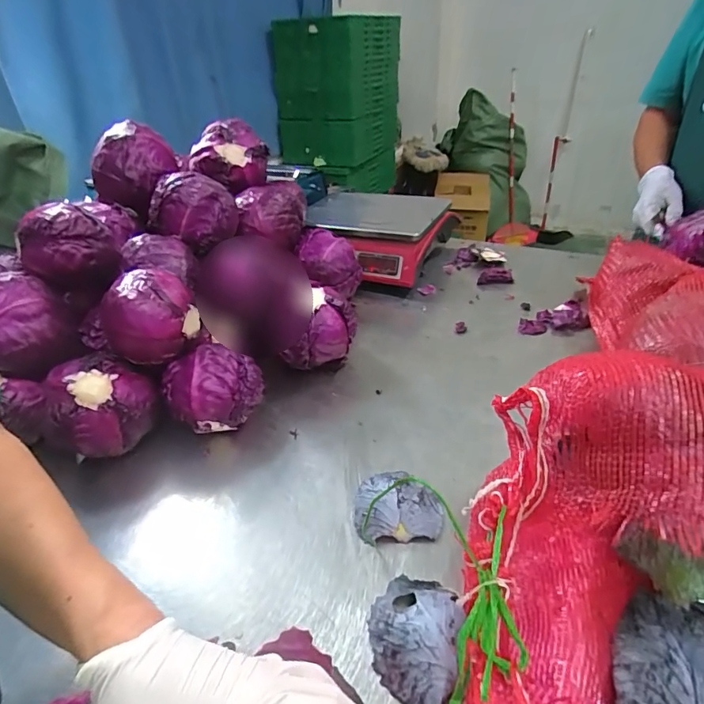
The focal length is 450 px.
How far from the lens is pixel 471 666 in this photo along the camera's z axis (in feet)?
0.926

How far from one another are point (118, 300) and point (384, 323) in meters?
0.392

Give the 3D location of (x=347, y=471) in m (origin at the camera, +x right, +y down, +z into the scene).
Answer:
(-0.005, 0.130, 0.494)

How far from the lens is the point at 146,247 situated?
0.542 metres

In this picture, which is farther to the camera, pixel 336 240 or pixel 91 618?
pixel 336 240

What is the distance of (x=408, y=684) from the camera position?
1.057 feet

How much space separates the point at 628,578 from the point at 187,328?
475 mm

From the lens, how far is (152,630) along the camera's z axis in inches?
9.16

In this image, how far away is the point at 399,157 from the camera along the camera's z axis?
1.925 m

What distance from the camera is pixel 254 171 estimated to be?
66.8 centimetres

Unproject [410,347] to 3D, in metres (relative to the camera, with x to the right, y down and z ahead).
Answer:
(0.085, -0.006, 0.652)

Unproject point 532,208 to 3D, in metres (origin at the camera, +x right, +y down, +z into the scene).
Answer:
(0.757, -0.601, 1.893)

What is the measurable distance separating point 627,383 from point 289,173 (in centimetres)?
69.6

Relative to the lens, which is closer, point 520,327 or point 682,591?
point 682,591

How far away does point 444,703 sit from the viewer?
12.21 inches

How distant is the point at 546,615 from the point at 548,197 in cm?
181.2

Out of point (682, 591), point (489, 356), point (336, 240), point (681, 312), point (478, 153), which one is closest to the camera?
point (682, 591)

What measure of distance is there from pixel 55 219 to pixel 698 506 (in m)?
0.625

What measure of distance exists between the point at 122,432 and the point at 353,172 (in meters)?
1.373

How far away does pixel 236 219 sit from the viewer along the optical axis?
0.613 meters

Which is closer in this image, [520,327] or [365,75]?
[520,327]

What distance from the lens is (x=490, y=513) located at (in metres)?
0.371

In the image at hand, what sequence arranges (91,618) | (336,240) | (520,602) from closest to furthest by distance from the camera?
(91,618) → (520,602) → (336,240)
